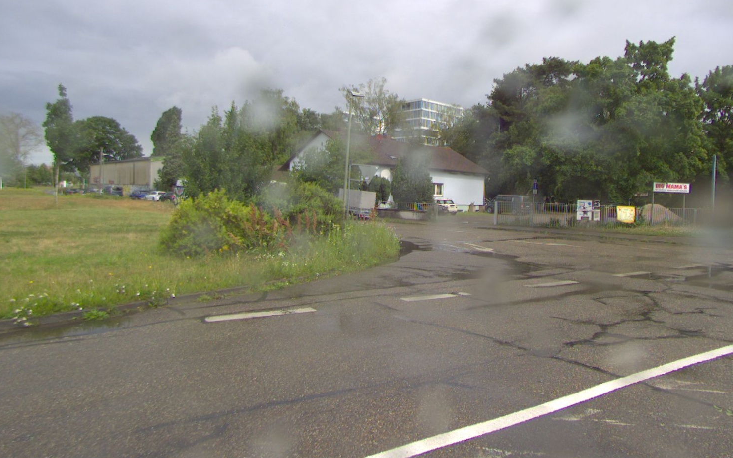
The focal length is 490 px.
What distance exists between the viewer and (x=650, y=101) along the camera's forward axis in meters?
23.0

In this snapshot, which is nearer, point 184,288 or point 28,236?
point 184,288

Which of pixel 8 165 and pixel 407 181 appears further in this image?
pixel 8 165

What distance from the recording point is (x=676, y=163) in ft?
89.6

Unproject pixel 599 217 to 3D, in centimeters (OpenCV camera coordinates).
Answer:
(1262, -62, 2637)

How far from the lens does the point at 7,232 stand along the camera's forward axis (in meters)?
12.5

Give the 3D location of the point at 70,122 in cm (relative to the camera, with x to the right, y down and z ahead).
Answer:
(-1706, -592, 2810)

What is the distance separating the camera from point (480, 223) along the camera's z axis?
27786 millimetres

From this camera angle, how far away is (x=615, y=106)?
2361 cm

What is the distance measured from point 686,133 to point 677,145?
302cm

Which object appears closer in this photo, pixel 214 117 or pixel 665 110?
pixel 214 117

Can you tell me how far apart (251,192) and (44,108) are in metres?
21.6

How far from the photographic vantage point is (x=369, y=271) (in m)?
13.5

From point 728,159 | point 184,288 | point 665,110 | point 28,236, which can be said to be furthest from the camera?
point 728,159

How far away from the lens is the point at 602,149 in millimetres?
24500

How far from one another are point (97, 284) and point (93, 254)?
2771 millimetres

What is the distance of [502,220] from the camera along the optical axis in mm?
29169

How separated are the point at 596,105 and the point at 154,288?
81.5ft

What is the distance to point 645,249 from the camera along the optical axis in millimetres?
16622

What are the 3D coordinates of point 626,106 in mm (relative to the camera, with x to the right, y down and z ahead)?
(12506, -5667, 23168)

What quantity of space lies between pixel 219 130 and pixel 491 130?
2095 inches

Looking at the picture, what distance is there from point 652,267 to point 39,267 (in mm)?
13214

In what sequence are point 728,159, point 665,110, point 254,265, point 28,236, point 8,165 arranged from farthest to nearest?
point 8,165 → point 728,159 → point 665,110 → point 28,236 → point 254,265
